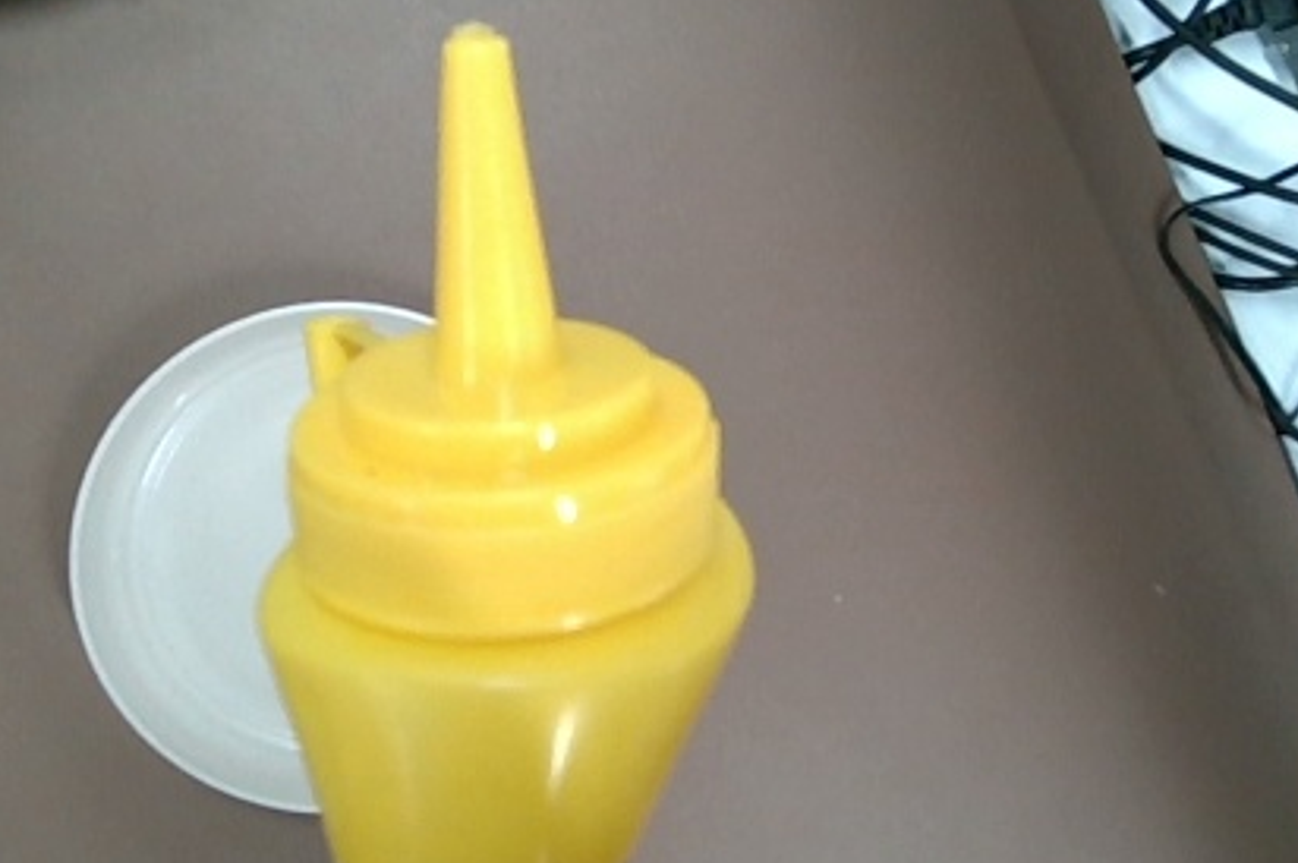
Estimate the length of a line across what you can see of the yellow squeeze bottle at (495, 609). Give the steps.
True size ≈ 3.8 cm
Endpoints: (274, 570), (727, 651)
Size in the image = sqrt((727 - 274)^2 + (651 - 570)^2) = 460 px
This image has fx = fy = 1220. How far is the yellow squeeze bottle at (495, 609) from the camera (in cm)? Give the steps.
Depth = focal length * true size / size in the image = 1220 * 3.8 / 460 = 10.1 cm
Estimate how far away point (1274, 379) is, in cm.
56.2
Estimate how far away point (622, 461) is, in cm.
9.6
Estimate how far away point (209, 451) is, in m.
0.468
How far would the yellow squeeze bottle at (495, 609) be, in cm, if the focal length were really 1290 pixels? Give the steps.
Depth = focal length * true size / size in the image = 1290 * 3.8 / 460 = 10.7 cm
